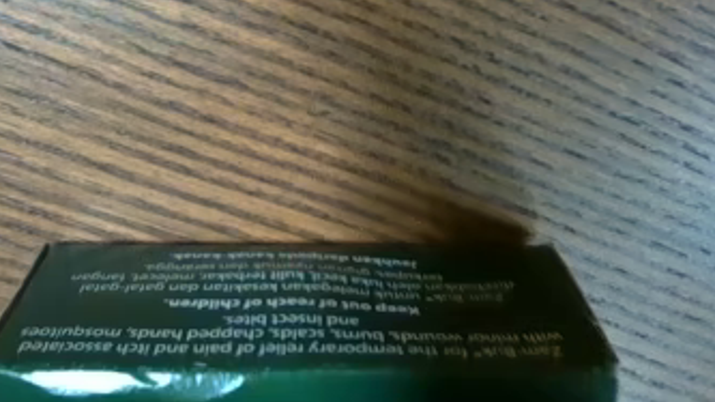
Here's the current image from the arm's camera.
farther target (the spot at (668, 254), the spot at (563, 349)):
spot at (668, 254)
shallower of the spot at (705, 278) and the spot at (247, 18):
spot at (247, 18)
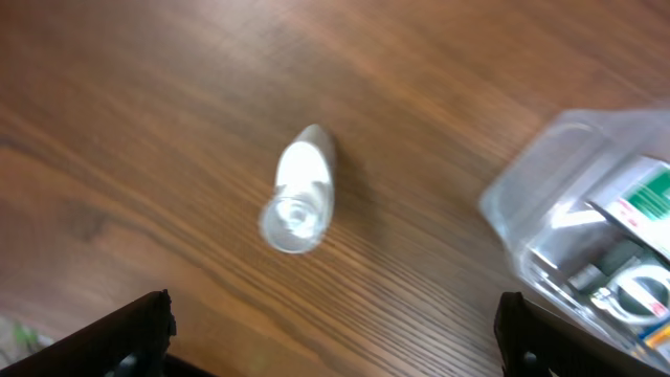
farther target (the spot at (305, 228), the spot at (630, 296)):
spot at (630, 296)
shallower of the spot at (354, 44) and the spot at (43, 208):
spot at (354, 44)
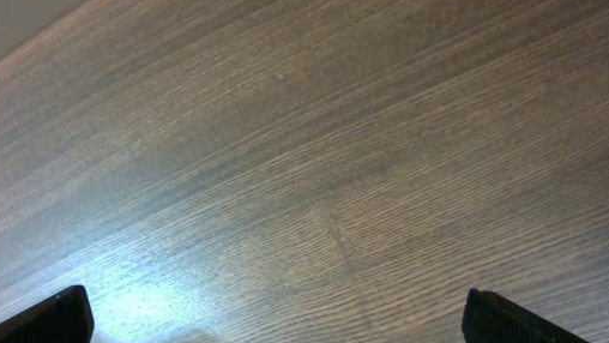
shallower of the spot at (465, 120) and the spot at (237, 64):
spot at (465, 120)
